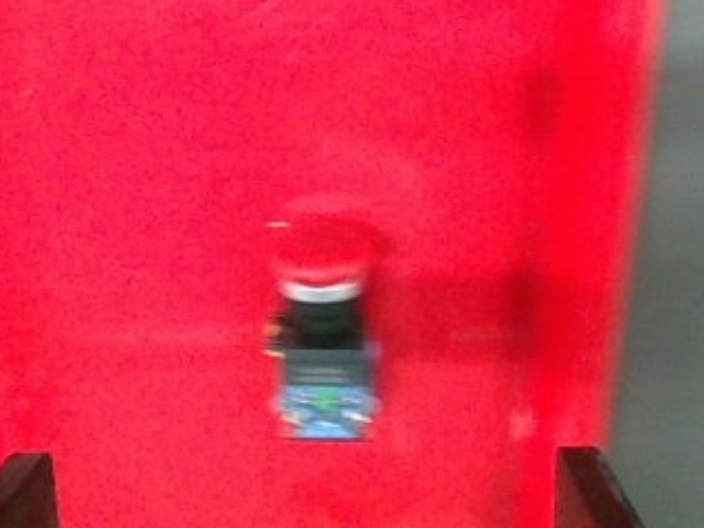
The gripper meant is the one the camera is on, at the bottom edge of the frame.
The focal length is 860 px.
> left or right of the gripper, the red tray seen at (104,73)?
Left
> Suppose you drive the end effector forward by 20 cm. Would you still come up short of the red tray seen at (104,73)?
Nope
